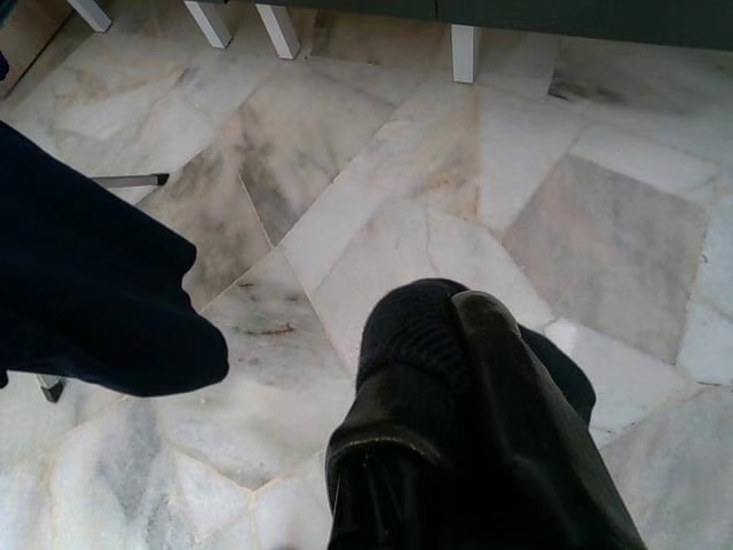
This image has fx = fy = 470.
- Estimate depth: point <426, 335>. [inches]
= 2.8
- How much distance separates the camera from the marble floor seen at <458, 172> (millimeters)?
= 838
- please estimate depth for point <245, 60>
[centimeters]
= 107.8
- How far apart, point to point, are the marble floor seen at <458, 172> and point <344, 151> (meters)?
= 0.231
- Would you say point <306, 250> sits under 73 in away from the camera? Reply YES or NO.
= YES.
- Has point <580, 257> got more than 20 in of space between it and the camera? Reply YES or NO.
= YES.
